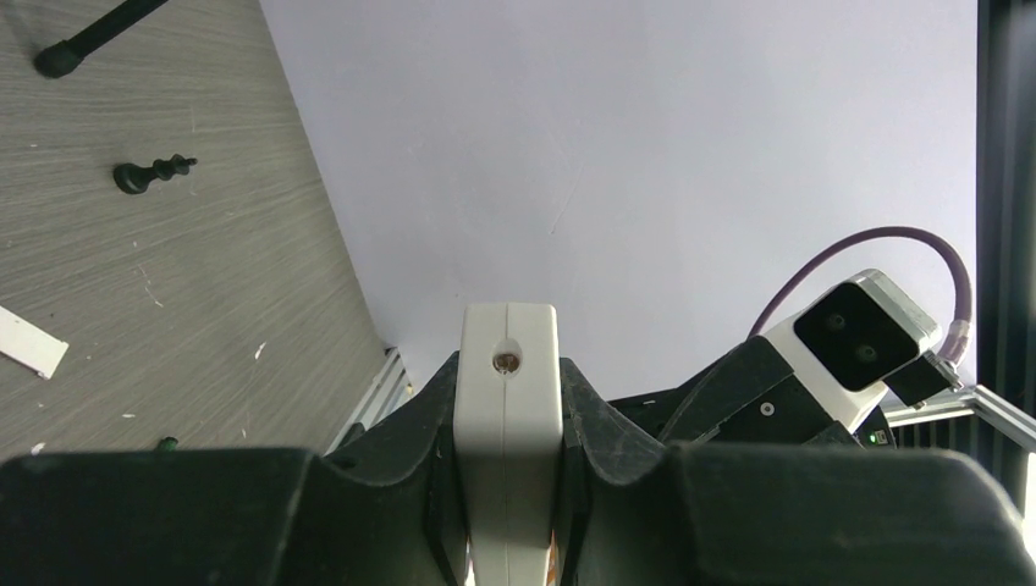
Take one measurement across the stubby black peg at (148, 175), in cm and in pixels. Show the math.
Physical span ≈ 5.7 cm
Endpoints: (116, 181), (189, 168)
Span in the image = √((189 − 116)² + (181 − 168)²) = 74 px
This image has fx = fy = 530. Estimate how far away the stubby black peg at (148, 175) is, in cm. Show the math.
Distance = focal length × physical span / span in the image = 530 × 5.7 / 74 = 40.8 cm
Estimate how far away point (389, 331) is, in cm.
87.6
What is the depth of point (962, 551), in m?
0.030
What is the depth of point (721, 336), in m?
0.862
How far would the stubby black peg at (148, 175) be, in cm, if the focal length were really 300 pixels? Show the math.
Distance = focal length × physical span / span in the image = 300 × 5.7 / 74 = 23.1 cm
